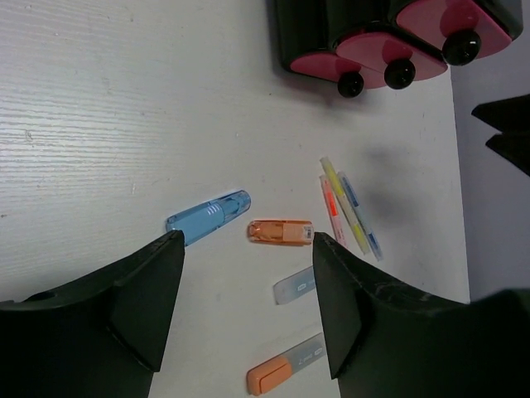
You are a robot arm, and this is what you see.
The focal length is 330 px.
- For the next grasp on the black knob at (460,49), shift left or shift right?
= right
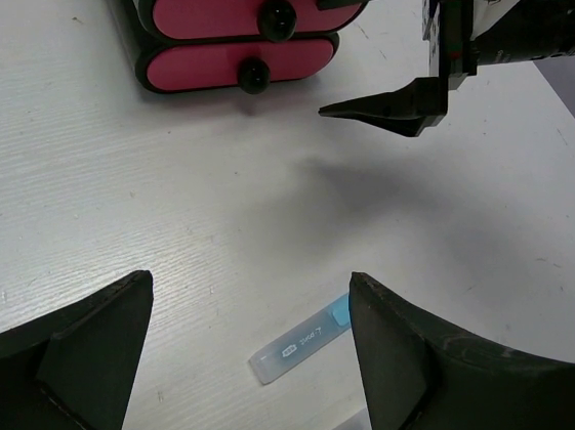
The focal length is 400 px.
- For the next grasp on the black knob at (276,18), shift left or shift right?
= right
